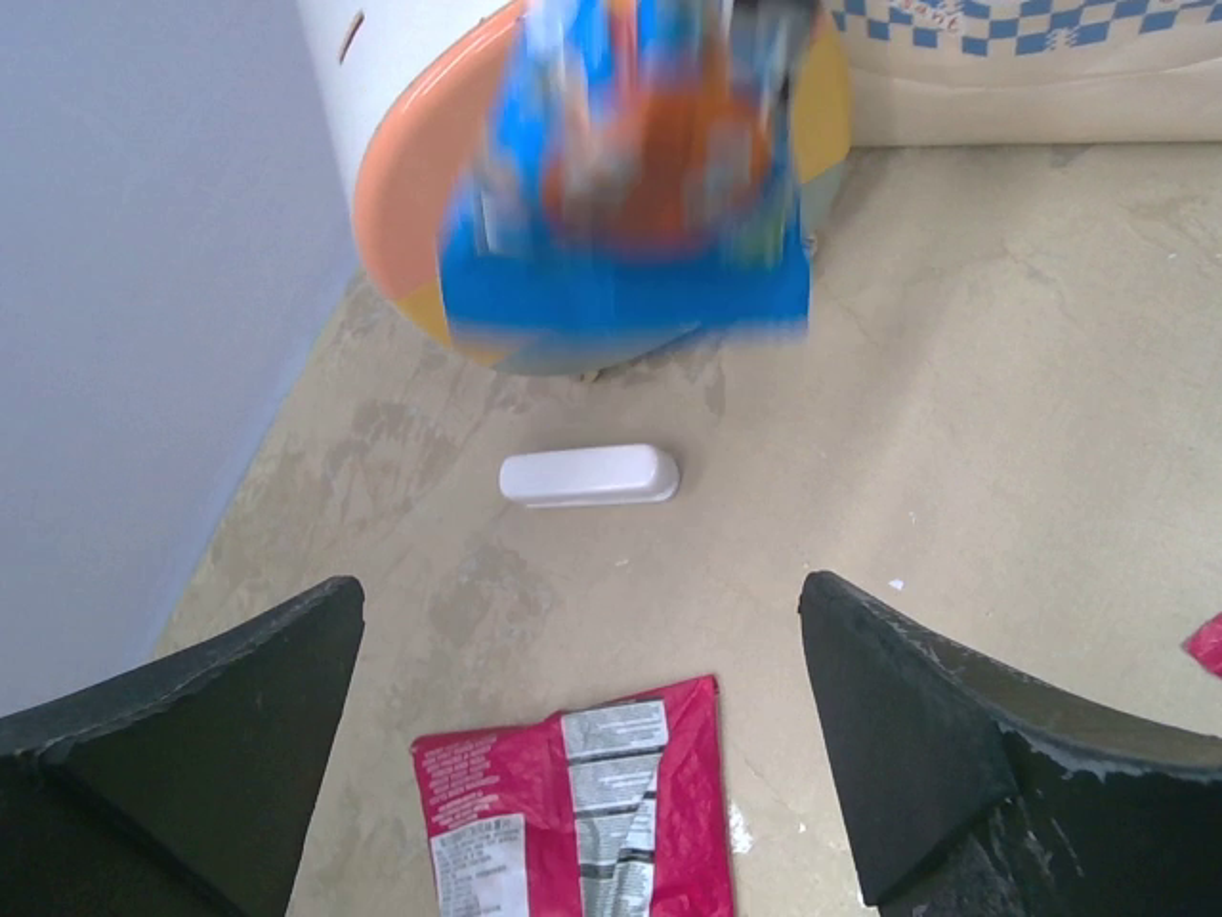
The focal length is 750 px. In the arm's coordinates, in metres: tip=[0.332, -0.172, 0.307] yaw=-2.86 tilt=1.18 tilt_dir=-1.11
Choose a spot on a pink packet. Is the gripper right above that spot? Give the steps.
Pink packet: at (583, 805)
Where the gripper would land: (810, 661)
Error right in the picture ≈ -0.122 m
Error up in the picture ≈ -0.074 m
Picture right, in the arm's axes = (cos(yaw), sin(yaw)) = (cos(-2.86), sin(-2.86)) = (-0.961, -0.278)
Picture up, in the arm's axes = (-sin(yaw), cos(yaw)) = (0.278, -0.961)
Move = error right × picture right + error up × picture up = -0.122 × (-0.961, -0.278) + (-0.074) × (0.278, -0.961) = (0.097, 0.105) m
Goal = tip + move = (0.332, -0.172) + (0.097, 0.105) = (0.429, -0.067) m
Length of the move = √(0.097² + 0.105²) = 0.143 m
Lined up (within 0.02 m)? 0.143 ≥ 0.02, so no
